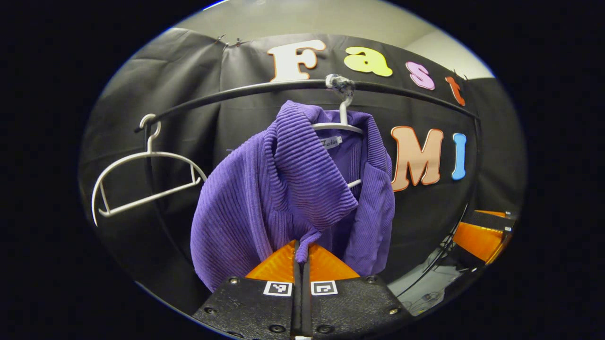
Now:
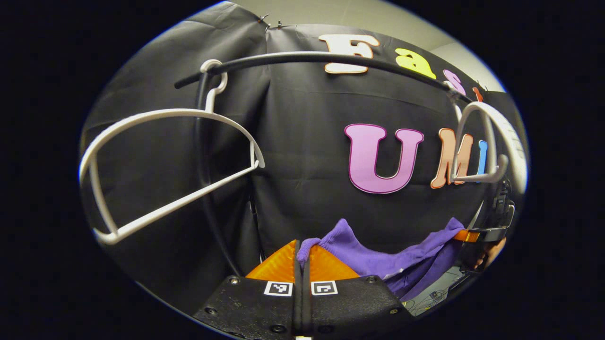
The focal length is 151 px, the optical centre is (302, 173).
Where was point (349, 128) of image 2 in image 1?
hidden
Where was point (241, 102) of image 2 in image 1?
[195, 127]
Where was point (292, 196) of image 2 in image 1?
hidden
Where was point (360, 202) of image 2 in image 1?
hidden
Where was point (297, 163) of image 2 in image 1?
hidden
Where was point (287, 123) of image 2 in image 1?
[238, 141]
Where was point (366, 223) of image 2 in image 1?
hidden
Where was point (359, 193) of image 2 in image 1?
hidden
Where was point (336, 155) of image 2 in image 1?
hidden
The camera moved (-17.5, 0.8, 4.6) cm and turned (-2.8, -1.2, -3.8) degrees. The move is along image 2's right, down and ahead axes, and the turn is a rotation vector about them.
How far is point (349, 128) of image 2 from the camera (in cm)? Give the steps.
In image 1: hidden, so can't triangulate
Estimated depth: about 48.4 cm
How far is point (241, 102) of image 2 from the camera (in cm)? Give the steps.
In image 1: (195, 127)
Lens distortion: too large to triangulate
Estimated depth: about 37.0 cm
